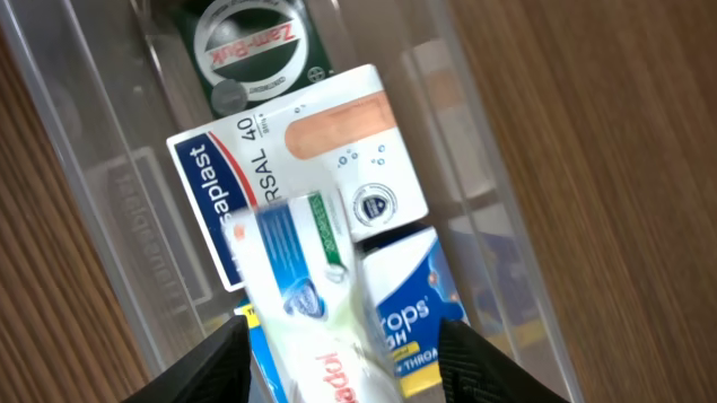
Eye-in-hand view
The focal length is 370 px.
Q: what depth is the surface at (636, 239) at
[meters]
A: Maybe 0.244 meters.
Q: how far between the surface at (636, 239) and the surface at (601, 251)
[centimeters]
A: Best guess: 2.7 centimeters.
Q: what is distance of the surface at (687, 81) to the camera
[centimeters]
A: The depth is 24.7 centimeters.
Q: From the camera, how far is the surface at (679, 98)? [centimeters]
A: Looks like 24.6 centimeters.
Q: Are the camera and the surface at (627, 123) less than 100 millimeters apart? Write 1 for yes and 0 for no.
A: 0
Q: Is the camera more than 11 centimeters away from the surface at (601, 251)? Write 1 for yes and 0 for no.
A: 1
